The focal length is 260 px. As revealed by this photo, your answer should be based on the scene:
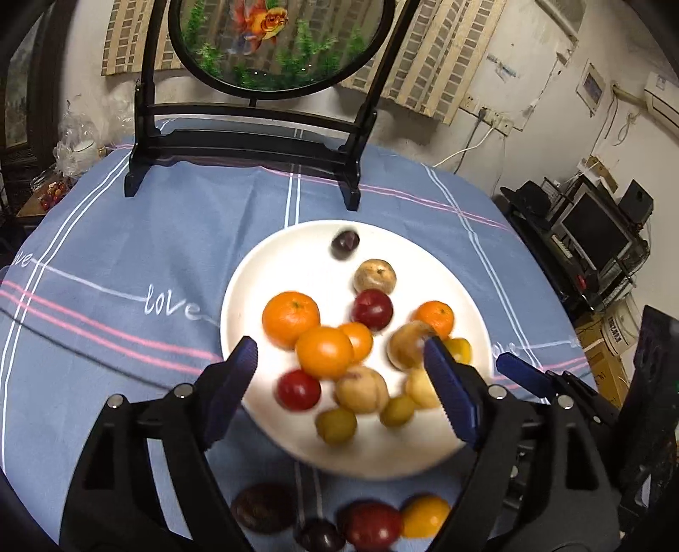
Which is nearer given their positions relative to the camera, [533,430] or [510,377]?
[533,430]

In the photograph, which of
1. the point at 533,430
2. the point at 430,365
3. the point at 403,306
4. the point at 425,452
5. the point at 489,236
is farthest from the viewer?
the point at 489,236

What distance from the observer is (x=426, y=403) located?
0.18m

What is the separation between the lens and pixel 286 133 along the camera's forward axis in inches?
18.83

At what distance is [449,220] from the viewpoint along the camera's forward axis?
42.8cm

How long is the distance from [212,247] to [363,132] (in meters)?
0.27

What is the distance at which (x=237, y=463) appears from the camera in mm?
132

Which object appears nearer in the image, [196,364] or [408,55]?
[196,364]

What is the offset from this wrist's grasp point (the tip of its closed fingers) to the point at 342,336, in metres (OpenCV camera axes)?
(0.002, 0.009, 0.037)

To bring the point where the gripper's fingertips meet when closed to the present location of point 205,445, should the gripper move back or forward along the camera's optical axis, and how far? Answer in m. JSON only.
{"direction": "back", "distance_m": 0.073}

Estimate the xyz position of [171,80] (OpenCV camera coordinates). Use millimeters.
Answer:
(-658, -737, 655)

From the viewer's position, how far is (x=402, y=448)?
0.16 metres

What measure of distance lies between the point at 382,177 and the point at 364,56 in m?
0.23

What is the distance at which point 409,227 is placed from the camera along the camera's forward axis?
38.3 centimetres

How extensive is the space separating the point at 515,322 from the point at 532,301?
0.305 feet

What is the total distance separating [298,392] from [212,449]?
0.08 metres

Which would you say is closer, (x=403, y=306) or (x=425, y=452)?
(x=425, y=452)

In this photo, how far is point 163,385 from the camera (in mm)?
149

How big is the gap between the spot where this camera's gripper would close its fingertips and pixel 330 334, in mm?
34

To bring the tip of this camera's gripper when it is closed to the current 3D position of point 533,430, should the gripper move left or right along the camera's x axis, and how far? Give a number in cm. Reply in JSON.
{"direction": "right", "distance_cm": 6.1}

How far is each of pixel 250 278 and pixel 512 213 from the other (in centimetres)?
133.6

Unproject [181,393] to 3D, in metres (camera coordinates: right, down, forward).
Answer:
(-0.051, 0.041, 0.067)

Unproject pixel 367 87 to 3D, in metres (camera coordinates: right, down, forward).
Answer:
(0.099, -0.635, 0.750)

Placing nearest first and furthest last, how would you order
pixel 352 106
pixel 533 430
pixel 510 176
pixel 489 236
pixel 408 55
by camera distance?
pixel 533 430
pixel 489 236
pixel 408 55
pixel 352 106
pixel 510 176

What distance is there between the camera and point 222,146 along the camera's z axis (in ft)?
1.09

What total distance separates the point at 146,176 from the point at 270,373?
34.9 cm

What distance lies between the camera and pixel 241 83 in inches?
10.66
